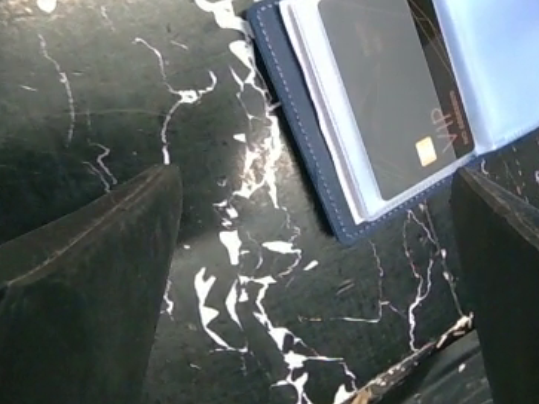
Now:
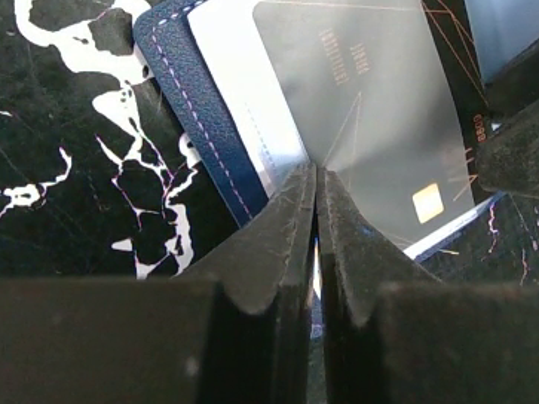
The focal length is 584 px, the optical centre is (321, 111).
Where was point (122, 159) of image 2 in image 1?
[243, 82]
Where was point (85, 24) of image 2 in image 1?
[229, 1]
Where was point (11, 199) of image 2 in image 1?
[182, 97]
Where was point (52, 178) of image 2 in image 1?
[204, 88]
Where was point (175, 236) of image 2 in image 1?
[270, 137]
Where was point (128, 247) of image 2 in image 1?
[243, 139]
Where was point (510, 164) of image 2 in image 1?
moved
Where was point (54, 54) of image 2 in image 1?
[211, 16]
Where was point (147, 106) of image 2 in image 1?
[259, 51]
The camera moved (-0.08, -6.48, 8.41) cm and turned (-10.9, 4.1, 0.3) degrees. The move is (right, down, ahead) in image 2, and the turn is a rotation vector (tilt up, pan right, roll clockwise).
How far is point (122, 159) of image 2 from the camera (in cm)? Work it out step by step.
Match in image 1: (243, 82)
Lens distortion: small
Without the rotation = (243, 82) rotated by (10.9, -4.1, -0.3) degrees = (197, -32)
Shift in y = -32 − 159 = -191 px
Pixels from centre = -32 − 111 = -143 px
Depth = (focal length × move down − pixels from centre × move ahead) / shift = (584 × (-6.48) − (-143) × 8.41) / (-191) = (-3784.32 − (-1202.63)) / (-191) = -2581.69 / (-191) = 13.5 cm
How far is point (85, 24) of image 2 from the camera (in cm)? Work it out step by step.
Match in image 1: (229, 1)
Lens distortion: small
Without the rotation = (229, 1) rotated by (10.9, -4.1, -0.3) degrees = (178, -122)
Shift in y = -122 − 24 = -146 px
Pixels from centre = -122 − 111 = -233 px
Depth = (focal length × move down − pixels from centre × move ahead) / shift = (584 × (-6.48) − (-233) × 8.41) / (-146) = (-3784.32 − (-1959.53)) / (-146) = -1824.79 / (-146) = 12.5 cm
